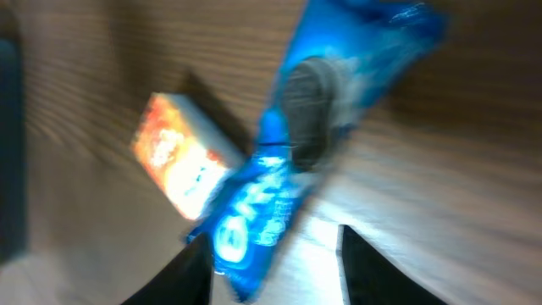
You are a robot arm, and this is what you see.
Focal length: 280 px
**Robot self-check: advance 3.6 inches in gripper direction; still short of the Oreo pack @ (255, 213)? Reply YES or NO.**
NO

